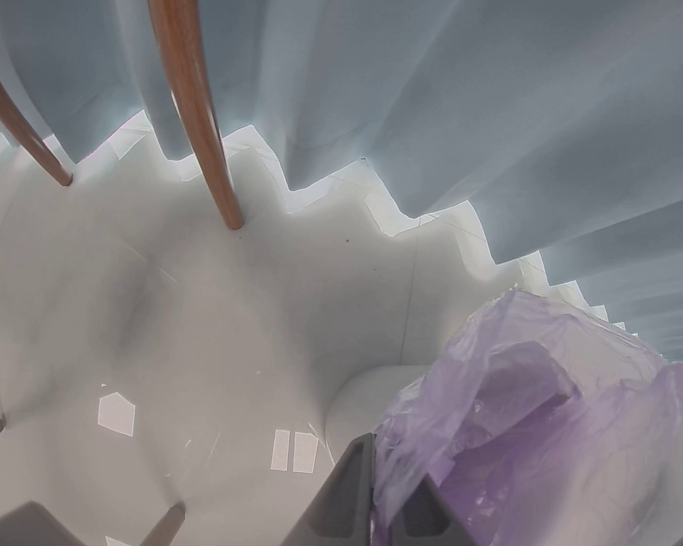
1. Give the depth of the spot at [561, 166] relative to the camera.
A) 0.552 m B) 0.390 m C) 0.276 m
C) 0.276 m
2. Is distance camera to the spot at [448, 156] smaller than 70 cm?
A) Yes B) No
A) Yes
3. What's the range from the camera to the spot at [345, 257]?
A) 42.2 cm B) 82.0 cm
A) 42.2 cm
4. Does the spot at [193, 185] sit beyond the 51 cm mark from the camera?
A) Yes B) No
B) No
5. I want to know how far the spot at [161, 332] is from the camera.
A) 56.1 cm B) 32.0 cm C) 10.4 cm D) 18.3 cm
B) 32.0 cm
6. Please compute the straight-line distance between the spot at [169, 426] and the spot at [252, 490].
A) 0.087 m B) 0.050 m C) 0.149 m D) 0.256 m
C) 0.149 m
